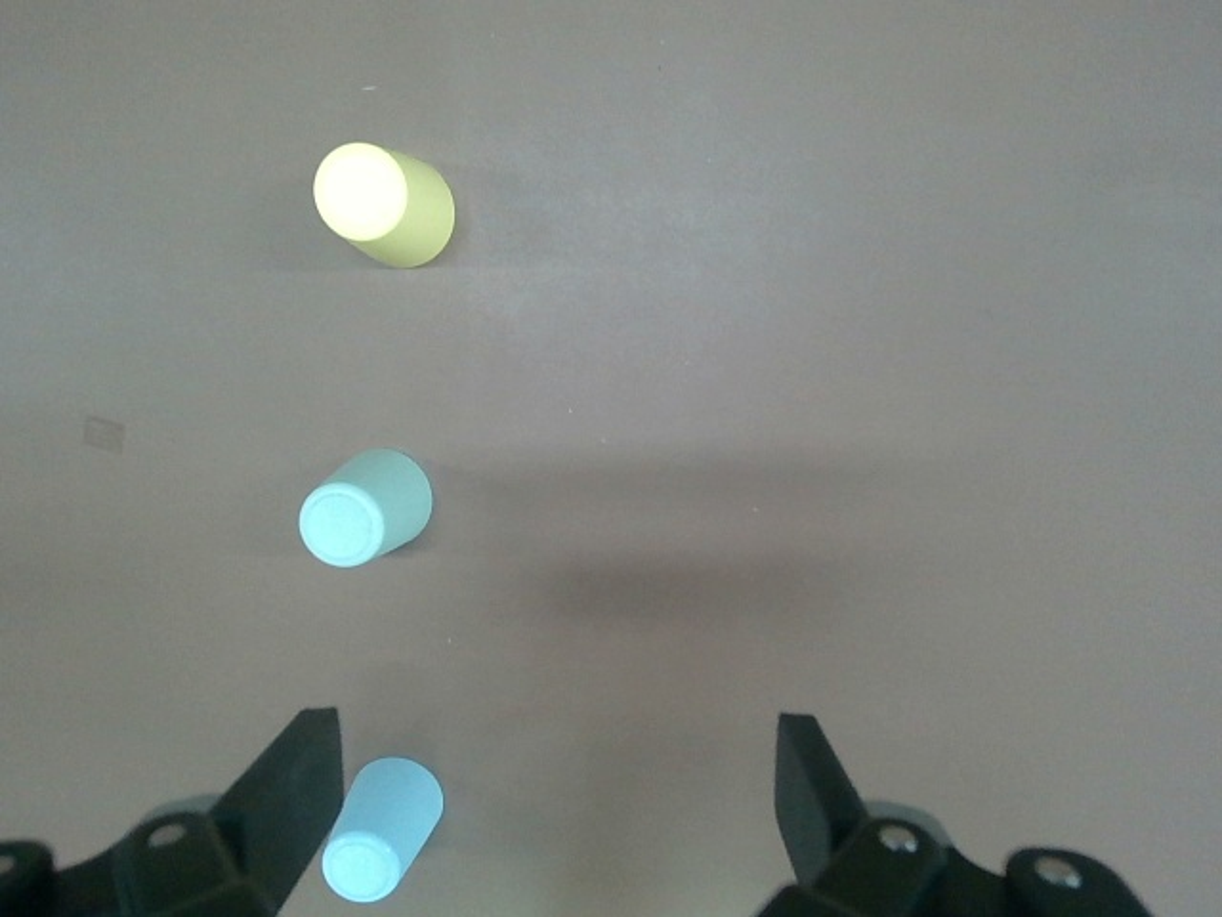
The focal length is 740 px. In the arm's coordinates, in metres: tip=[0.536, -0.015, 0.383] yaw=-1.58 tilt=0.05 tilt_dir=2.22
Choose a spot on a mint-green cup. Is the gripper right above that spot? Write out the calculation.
Mint-green cup: at (371, 507)
Going straight down, the gripper lands at: (616, 465)
Gap right in the picture ≈ -0.155 m
Gap up in the picture ≈ -0.012 m
Picture right, in the arm's axes = (cos(yaw), sin(yaw)) = (cos(-1.58), sin(-1.58)) = (-0.009, -1.000)
Picture up, in the arm's axes = (-sin(yaw), cos(yaw)) = (1.000, -0.009)
Move = gap right * picture right + gap up * picture up = -0.155 * (-0.009, -1.000) + (-0.012) * (1.000, -0.009) = (-0.011, 0.155) m
Target = tip + move = (0.536, -0.015) + (-0.011, 0.155) = (0.525, 0.140) m
Length of the move = sqrt((-0.011)^2 + 0.155^2) = 0.155 m
Lined up (within 0.02 m)? 0.155 >= 0.02, so no
